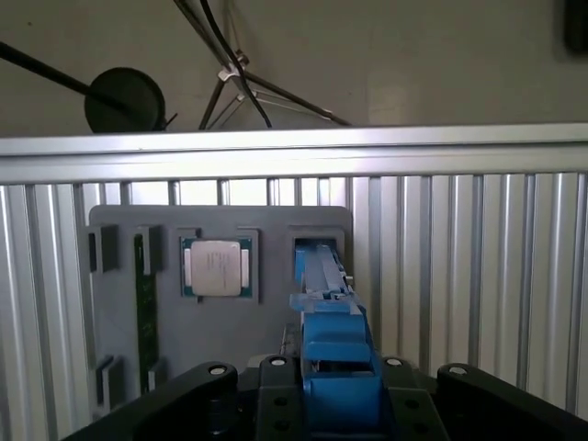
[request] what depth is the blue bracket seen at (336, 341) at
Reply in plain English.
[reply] The estimated depth of the blue bracket seen at (336, 341) from the camera is 117mm.
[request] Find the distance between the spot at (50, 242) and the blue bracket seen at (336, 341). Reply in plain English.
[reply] The segment joining the spot at (50, 242) and the blue bracket seen at (336, 341) has a length of 275mm.
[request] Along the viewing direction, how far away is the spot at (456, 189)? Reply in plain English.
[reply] The photo places the spot at (456, 189) at a depth of 285mm.
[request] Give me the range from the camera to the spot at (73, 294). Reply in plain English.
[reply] The distance from the camera to the spot at (73, 294) is 294mm.
